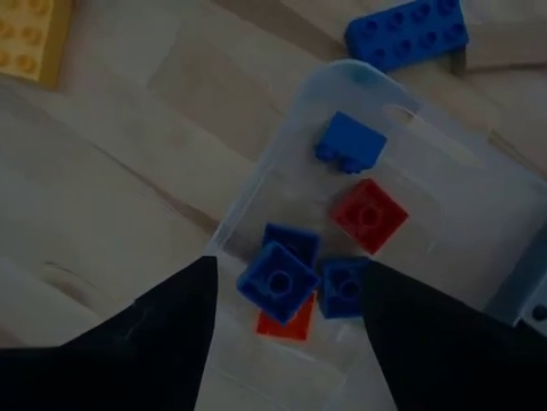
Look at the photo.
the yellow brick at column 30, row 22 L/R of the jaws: left
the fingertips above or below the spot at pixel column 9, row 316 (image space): above
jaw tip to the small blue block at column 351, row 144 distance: 11 cm
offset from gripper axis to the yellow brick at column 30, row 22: left by 14 cm; up by 8 cm
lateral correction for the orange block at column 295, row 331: right
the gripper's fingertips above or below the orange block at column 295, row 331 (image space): above
